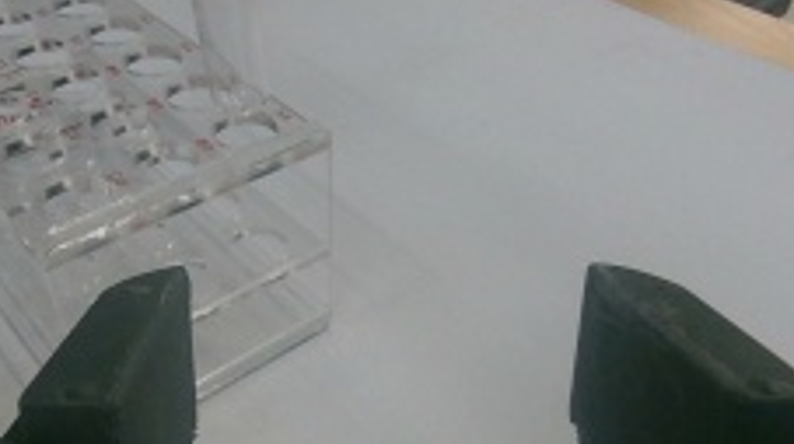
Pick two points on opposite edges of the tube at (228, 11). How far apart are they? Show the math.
True span ≈ 1.3 cm
Edge pixels: (197, 17), (252, 7)
Apparent span = √((252 - 197)² + (17 - 7)²) = 56 px
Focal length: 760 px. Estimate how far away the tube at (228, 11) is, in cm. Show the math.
Distance from the camera = focal length × true span / apparent span = 760 × 1.3 / 56 = 17.6 cm
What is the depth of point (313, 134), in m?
0.19
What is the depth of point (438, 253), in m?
0.27
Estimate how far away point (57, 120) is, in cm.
20.2
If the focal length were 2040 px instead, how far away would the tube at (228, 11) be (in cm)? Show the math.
Distance from the camera = focal length × true span / apparent span = 2040 × 1.3 / 56 = 47.4 cm
